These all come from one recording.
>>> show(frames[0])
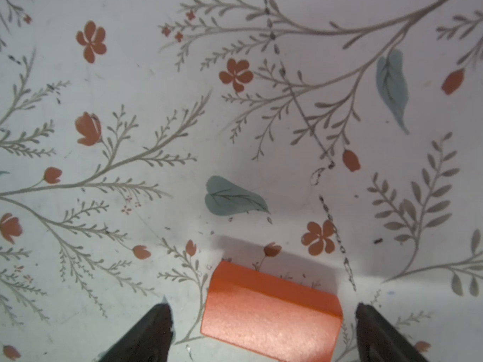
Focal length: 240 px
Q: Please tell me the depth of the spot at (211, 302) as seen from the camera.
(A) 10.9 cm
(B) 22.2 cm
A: A
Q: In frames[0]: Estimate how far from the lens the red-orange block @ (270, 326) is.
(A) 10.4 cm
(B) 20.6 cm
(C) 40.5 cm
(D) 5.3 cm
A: A
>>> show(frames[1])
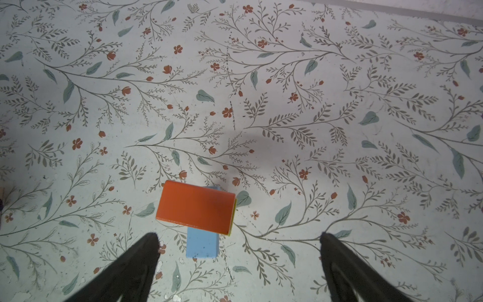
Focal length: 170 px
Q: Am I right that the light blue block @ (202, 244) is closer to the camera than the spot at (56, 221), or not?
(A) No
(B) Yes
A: B
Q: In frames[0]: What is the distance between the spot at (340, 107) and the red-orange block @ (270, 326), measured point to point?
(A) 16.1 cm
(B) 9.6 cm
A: B
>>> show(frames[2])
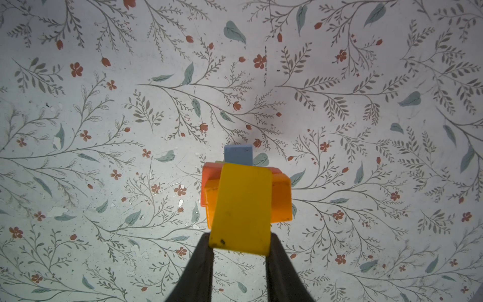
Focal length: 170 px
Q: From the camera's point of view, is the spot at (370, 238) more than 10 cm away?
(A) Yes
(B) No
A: A
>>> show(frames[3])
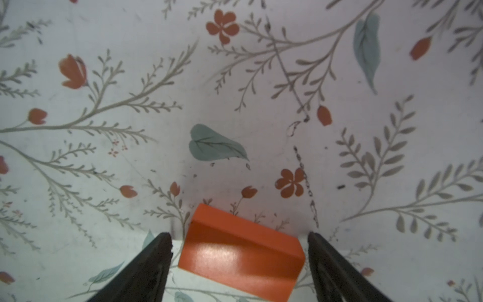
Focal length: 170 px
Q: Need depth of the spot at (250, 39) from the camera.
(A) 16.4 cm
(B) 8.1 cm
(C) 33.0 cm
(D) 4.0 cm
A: B
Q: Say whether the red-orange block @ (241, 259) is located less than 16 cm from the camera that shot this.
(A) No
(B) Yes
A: B
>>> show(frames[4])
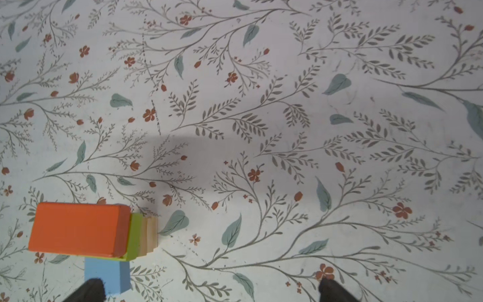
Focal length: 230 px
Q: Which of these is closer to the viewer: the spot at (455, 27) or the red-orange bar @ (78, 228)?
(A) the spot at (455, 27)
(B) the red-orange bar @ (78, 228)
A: B
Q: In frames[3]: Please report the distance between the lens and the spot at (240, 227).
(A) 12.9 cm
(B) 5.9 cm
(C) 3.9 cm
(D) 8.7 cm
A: D
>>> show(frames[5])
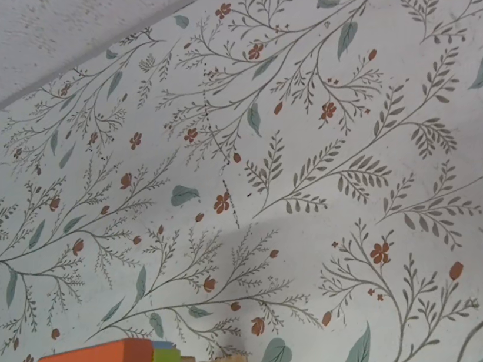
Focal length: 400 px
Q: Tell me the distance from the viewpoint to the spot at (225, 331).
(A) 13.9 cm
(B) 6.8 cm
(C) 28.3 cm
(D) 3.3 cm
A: C
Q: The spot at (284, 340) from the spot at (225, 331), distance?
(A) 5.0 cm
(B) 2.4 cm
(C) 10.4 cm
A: A
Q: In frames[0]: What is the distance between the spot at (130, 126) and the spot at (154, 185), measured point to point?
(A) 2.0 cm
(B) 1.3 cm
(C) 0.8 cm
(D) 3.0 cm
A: D
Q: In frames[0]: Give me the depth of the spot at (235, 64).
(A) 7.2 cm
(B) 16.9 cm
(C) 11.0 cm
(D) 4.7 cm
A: C
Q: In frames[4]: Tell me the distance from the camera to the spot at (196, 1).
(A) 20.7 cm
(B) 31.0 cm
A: B
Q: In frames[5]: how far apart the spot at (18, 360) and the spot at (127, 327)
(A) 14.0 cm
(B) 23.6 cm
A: A
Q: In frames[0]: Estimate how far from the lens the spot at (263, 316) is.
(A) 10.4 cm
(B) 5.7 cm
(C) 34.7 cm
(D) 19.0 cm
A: A
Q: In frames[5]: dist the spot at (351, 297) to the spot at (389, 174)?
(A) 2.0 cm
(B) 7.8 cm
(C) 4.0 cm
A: B
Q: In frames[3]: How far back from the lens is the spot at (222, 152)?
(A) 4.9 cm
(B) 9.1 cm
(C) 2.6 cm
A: B
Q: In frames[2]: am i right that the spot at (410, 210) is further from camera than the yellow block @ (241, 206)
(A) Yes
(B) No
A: A
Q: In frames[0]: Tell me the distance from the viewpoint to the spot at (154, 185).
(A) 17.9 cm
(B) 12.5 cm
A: B
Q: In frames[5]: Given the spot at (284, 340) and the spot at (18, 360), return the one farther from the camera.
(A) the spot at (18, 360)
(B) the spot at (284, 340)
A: A
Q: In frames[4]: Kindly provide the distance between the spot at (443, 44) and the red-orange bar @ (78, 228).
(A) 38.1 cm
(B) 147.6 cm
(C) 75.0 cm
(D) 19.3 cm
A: A
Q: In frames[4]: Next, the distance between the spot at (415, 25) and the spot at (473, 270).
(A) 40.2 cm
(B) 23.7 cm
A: B
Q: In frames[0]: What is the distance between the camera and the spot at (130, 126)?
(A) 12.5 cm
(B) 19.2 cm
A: A
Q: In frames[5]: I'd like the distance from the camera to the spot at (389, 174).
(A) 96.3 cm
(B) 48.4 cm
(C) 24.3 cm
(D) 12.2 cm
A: C
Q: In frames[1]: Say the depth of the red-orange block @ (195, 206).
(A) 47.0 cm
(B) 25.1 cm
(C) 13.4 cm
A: C
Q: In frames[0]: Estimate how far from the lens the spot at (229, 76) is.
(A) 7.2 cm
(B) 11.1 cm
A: B
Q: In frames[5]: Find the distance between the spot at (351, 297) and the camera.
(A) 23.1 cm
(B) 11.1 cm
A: A
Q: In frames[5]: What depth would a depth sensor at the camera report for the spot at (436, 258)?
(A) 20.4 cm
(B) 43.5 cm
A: A
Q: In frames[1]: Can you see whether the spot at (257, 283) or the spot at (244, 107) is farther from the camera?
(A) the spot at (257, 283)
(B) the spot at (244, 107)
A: B
